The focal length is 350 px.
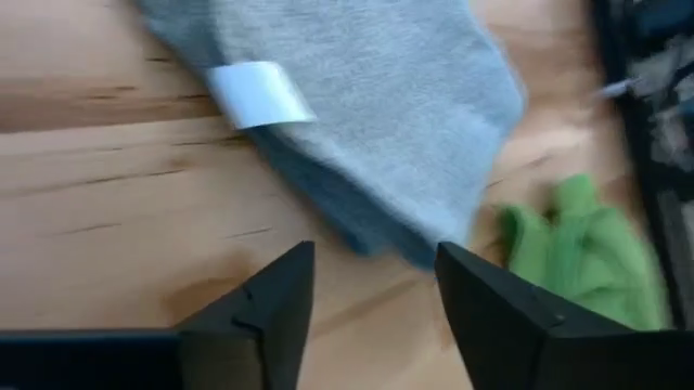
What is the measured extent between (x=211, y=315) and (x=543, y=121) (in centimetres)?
29.2

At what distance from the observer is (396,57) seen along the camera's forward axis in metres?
0.173

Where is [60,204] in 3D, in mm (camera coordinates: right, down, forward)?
(-88, 2, 106)

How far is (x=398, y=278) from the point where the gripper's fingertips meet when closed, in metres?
0.071

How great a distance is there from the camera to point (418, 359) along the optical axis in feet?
0.580

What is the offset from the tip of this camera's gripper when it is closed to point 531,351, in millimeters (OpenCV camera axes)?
(22, 8, -48)

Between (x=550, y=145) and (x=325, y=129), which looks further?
(x=550, y=145)

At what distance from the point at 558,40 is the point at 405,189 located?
0.261 metres

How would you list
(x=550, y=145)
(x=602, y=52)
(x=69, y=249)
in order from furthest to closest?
(x=602, y=52), (x=550, y=145), (x=69, y=249)

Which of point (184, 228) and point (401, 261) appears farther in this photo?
point (401, 261)

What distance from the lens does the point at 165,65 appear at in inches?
4.98

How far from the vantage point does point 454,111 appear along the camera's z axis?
0.187 meters

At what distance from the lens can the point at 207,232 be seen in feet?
0.421

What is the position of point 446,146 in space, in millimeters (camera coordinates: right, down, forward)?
(49, -26, 179)

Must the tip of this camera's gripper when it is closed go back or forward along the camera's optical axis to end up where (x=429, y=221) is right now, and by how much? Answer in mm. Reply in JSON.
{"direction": "forward", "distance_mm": 42}

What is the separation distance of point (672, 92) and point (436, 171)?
1.028ft

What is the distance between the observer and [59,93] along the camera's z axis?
0.356 feet

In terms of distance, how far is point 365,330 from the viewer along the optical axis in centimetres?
16.2

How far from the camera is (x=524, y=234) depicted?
0.682 ft

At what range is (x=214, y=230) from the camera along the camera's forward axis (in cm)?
13.0

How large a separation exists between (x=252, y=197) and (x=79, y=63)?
0.232 ft

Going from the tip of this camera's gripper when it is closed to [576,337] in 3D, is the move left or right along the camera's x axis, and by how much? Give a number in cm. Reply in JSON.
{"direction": "right", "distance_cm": 2.5}

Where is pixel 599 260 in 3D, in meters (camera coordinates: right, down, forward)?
(0.153, 0.038, 0.213)

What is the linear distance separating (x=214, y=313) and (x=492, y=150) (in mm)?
176

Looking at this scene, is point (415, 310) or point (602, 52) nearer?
point (415, 310)

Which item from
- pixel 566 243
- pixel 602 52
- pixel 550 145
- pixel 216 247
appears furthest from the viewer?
pixel 602 52
